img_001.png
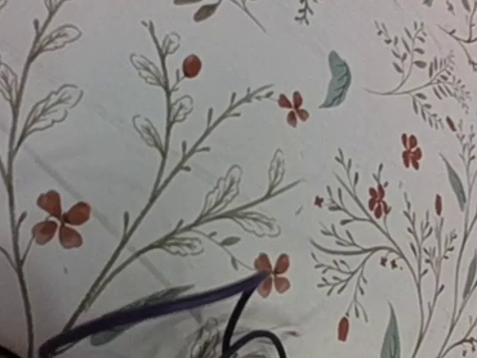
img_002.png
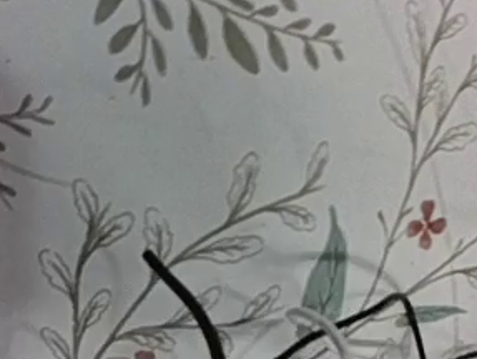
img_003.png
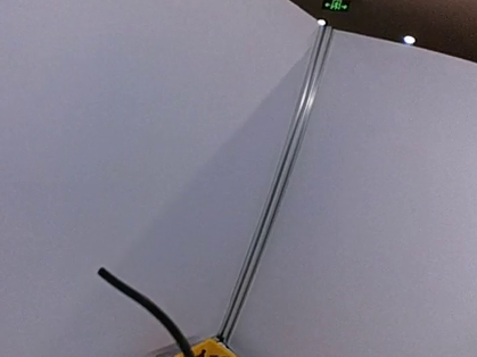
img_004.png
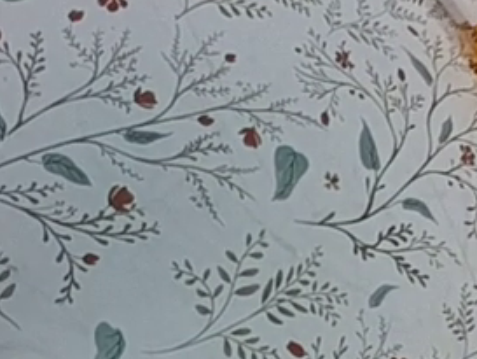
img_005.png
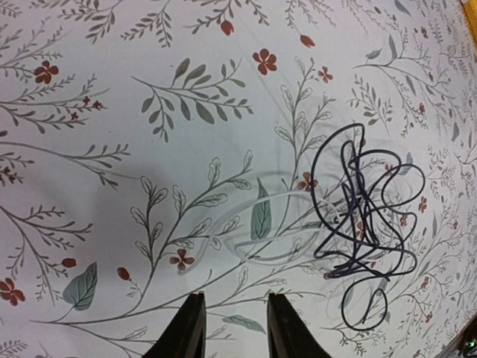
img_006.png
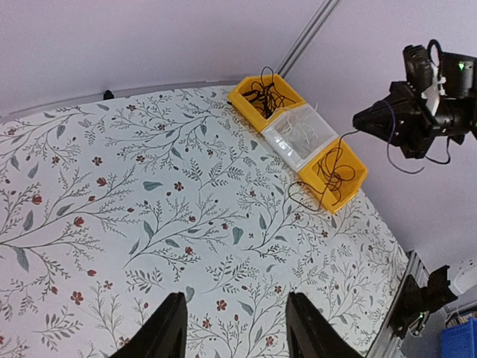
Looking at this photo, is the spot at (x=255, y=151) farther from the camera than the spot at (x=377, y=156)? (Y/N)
N
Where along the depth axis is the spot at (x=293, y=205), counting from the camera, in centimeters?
approx. 50.9 centimeters
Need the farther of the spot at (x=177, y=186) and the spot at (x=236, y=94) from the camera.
the spot at (x=236, y=94)
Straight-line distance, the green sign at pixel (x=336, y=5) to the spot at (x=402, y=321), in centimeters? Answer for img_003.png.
approx. 357.6 centimeters
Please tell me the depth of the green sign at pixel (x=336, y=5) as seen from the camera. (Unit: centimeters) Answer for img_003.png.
approx. 363.2 centimeters
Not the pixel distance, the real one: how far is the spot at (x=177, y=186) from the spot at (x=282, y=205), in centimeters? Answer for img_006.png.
approx. 21.0 centimeters
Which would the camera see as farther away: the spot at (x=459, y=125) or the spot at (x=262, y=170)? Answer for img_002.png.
the spot at (x=459, y=125)
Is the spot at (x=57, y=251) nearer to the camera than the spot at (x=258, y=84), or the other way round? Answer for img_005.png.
the spot at (x=57, y=251)
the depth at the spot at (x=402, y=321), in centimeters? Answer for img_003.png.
approx. 80.5 centimeters
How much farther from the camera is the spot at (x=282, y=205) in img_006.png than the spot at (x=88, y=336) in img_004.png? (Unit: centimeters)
27.6 centimeters
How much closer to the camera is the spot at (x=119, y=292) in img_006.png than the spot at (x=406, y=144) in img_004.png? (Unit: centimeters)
7.1 centimeters
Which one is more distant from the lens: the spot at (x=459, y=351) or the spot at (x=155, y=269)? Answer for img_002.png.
the spot at (x=459, y=351)
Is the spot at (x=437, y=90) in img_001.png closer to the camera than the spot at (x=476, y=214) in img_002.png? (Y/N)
N
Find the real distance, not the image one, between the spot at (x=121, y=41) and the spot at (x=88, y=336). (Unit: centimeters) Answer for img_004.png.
approx. 14.4 centimeters
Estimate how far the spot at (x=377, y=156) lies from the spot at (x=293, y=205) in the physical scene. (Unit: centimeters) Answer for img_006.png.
approx. 36.2 centimeters
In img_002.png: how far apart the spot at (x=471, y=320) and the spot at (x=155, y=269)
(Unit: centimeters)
approx. 10.9 centimeters
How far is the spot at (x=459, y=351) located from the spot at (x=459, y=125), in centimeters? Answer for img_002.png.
approx. 7.4 centimeters
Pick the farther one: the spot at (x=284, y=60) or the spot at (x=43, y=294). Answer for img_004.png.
the spot at (x=284, y=60)
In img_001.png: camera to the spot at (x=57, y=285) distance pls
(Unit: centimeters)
approx. 9.2 centimeters
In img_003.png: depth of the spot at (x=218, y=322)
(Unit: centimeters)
approx. 111.2 centimeters
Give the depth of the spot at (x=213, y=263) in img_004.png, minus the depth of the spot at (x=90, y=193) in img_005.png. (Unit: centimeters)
14.4 centimeters
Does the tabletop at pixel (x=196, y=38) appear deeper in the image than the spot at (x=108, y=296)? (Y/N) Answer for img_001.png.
Y
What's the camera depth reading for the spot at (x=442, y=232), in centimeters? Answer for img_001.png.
approx. 18.6 centimeters
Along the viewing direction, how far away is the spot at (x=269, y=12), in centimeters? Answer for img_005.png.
approx. 14.4 centimeters
